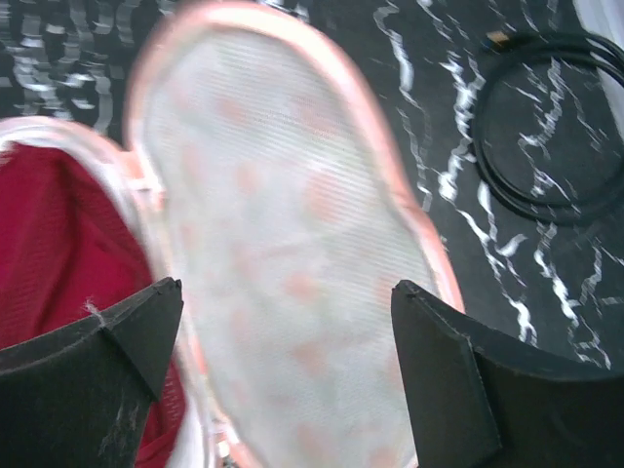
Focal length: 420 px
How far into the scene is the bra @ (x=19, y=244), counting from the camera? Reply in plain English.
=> The range from the camera to the bra @ (x=19, y=244) is 25.8 cm.
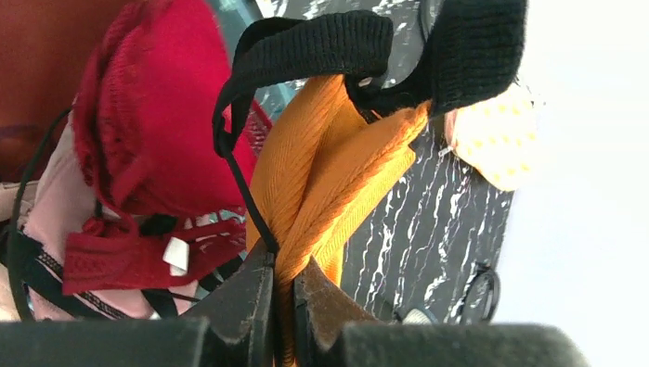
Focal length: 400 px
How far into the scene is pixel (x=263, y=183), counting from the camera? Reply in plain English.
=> The range from the camera to pixel (x=263, y=183) is 12.5 cm.
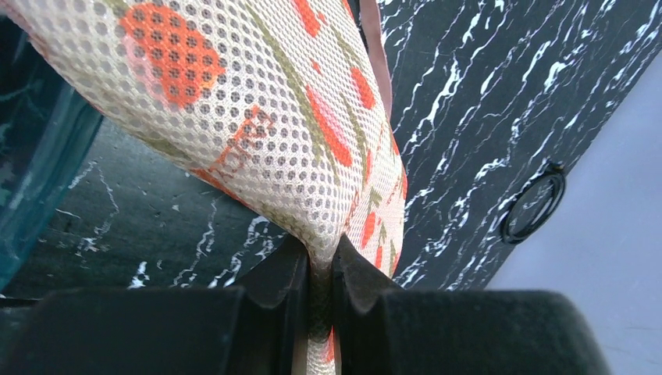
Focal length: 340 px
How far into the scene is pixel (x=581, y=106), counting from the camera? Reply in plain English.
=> The range from the camera to pixel (x=581, y=106) is 50.6 cm.
